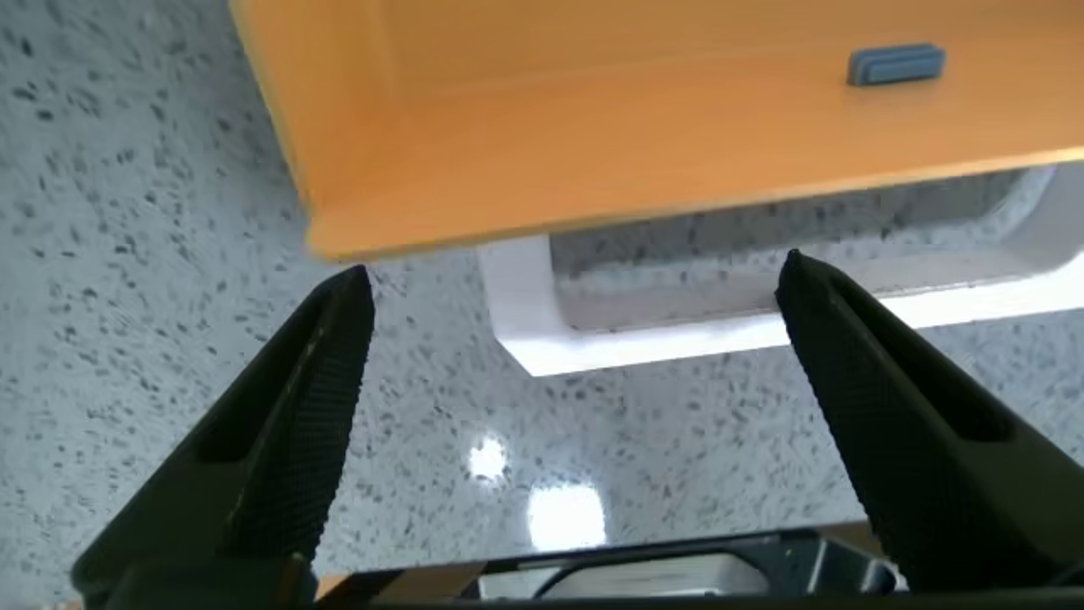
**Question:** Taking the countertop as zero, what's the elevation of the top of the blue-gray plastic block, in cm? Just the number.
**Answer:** 3.5

